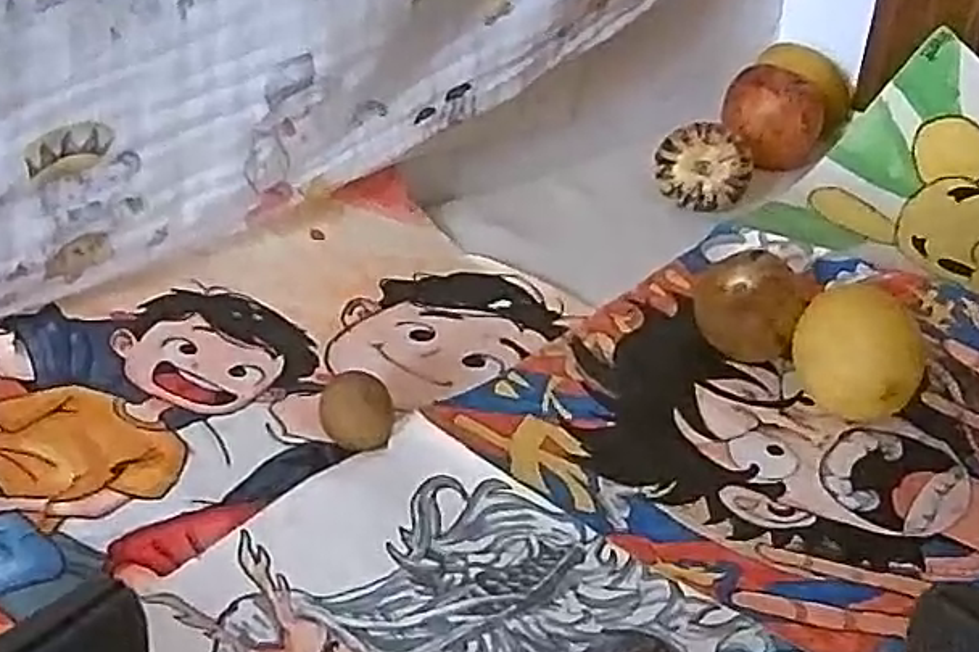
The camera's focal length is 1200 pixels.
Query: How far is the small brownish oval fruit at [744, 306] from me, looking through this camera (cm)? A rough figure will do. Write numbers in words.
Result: Fifty centimetres
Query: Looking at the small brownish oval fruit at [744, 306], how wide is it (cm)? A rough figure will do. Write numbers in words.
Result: Five centimetres
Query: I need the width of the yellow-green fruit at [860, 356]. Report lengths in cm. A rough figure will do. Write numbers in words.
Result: Six centimetres
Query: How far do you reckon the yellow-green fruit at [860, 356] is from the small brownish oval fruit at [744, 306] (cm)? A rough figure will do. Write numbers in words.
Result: Six centimetres
